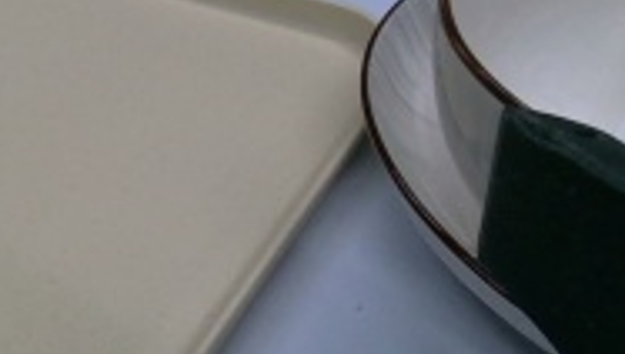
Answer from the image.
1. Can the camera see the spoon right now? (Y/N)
N
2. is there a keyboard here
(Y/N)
N
3. Now find how far the white bowl at (599,1) is from pixel (556,222). Use a full sentence. If something is missing from the image, reply "can't see it".
The straight-line distance between pixel (556,222) and the white bowl at (599,1) is 0.126 m.
4. how far away is the dark-rimmed plate at (392,95) from the camera in this shot
Use a full sentence. If something is missing from the image, reply "can't see it".
The dark-rimmed plate at (392,95) has a depth from the camera of 0.203 m.
